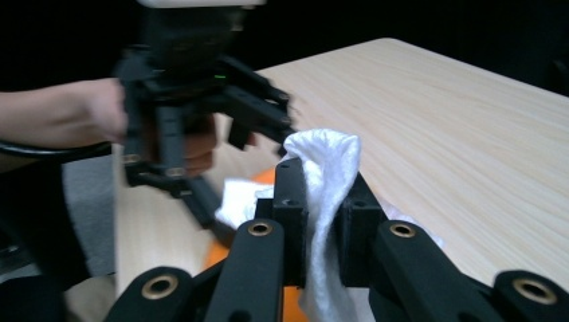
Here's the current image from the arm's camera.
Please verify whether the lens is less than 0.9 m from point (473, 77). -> Yes
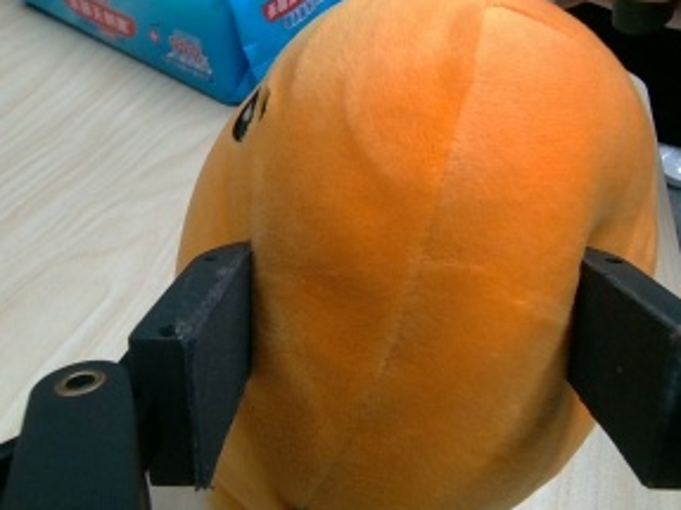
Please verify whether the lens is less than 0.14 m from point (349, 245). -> Yes
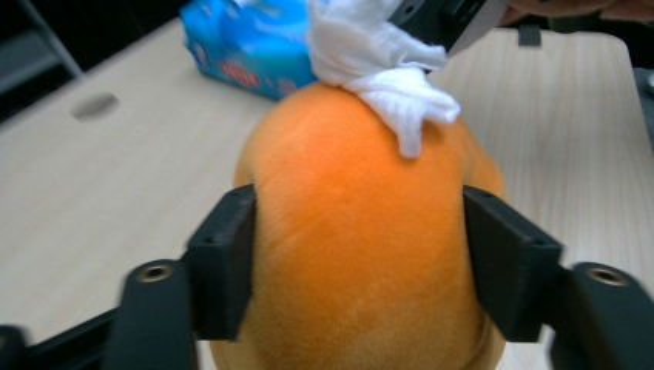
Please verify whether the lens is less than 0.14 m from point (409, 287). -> Yes
